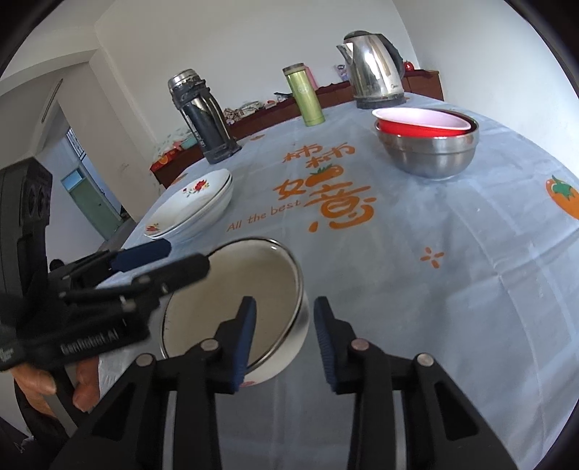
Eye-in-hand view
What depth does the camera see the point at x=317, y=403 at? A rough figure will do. 0.10 m
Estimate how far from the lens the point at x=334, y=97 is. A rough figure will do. 1.79 m
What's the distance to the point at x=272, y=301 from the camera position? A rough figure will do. 0.14 m
